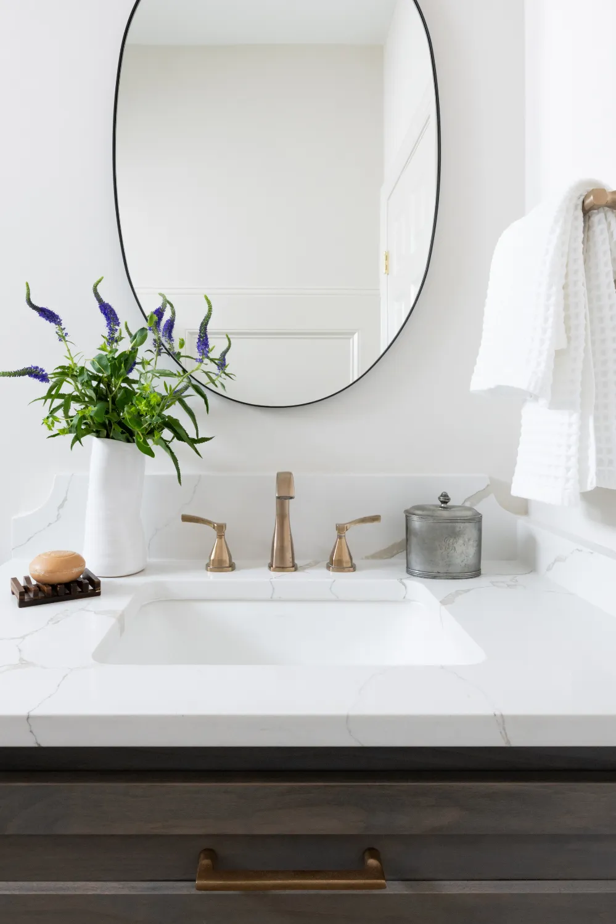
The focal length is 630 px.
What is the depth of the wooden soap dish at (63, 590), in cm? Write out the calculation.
Edge pixels: (12, 593), (100, 581)
Physical span ≈ 13.6 cm
Apparent span = √((100 - 12)² + (593 - 581)²) = 89 px
Distance from the camera = focal length · physical span / apparent span = 630 · 13.6 / 89 = 96.3 cm
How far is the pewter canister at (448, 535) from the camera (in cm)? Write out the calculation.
Edge pixels: (443, 491), (443, 579)
Physical span ≈ 15.4 cm
Apparent span = 579 - 491 = 88 px
Distance from the camera = focal length · physical span / apparent span = 630 · 15.4 / 88 = 110.2 cm
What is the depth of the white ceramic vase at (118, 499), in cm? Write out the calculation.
Edge pixels: (115, 440), (114, 577)
Physical span ≈ 23.8 cm
Apparent span = √((115 - 114)² + (577 - 440)²) = 137 px
Distance from the camera = focal length · physical span / apparent span = 630 · 23.8 / 137 = 109.4 cm
